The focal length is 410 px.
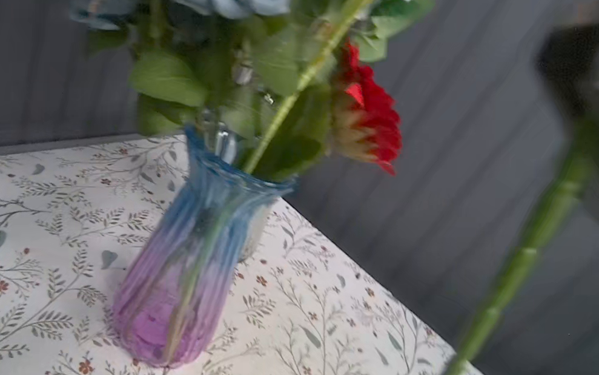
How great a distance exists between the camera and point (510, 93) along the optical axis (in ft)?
2.129

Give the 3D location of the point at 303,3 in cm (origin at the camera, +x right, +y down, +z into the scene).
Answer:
(-0.1, -9.8, 24.1)

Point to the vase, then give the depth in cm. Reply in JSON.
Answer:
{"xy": [184, 270], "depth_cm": 32.8}

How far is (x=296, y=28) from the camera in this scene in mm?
237

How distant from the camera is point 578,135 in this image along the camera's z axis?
0.380ft

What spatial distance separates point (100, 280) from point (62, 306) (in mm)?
54

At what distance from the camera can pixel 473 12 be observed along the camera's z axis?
2.139 ft

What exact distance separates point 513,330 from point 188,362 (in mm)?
517

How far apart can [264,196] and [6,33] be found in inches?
15.64

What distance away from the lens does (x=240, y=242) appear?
1.123 ft

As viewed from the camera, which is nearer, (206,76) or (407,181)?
(206,76)

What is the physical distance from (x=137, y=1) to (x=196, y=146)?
3.87 inches

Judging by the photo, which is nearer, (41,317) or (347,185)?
(41,317)

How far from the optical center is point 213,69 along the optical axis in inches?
9.80

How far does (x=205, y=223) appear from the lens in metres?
0.317

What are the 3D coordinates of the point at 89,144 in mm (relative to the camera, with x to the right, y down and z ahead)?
(-329, -63, 583)

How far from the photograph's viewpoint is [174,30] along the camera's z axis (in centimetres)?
23.6

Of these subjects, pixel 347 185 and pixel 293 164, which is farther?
pixel 347 185
